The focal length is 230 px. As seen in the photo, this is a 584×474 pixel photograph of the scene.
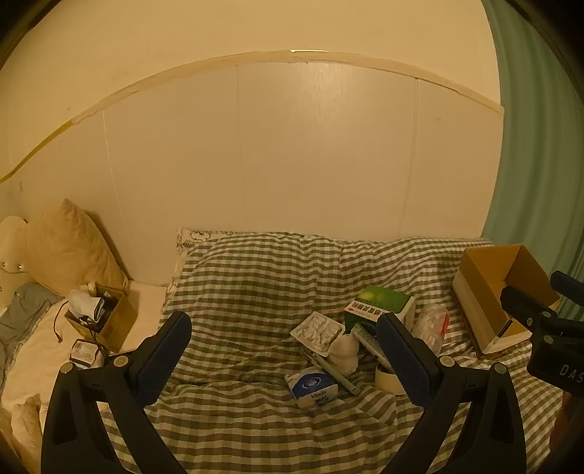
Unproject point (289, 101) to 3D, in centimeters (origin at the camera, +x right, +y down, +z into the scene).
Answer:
(0.6, -28.2, 36.1)

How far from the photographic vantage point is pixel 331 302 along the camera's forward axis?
38.6cm

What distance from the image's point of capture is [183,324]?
0.098 meters

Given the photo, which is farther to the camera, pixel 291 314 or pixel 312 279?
pixel 312 279

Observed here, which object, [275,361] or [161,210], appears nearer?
[275,361]

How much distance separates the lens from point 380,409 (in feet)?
0.629

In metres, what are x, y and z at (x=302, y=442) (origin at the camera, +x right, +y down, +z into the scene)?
(0.015, 0.185, 0.160)

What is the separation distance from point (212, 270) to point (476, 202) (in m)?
0.724

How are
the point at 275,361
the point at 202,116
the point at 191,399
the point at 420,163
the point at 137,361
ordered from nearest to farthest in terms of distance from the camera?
the point at 137,361 < the point at 191,399 < the point at 275,361 < the point at 202,116 < the point at 420,163

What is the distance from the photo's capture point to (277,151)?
0.413 meters

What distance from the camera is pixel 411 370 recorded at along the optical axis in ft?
0.228

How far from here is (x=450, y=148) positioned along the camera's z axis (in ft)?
1.338

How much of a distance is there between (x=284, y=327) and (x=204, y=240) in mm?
256

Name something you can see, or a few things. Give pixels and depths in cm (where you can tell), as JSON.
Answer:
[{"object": "tape roll", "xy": [387, 381], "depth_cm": 21.9}, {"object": "white blister tray", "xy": [318, 330], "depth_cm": 33.1}, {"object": "pillow", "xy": [69, 248]}, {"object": "panelled wall", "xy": [292, 164], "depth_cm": 42.9}, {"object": "checked bedspread", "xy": [256, 284], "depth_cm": 38.0}, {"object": "white bottle", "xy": [345, 352], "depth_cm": 28.7}]

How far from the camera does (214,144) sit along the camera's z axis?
0.394 metres

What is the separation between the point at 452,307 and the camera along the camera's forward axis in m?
0.332

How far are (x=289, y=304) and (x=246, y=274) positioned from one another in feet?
0.300

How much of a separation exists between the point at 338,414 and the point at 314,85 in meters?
0.518
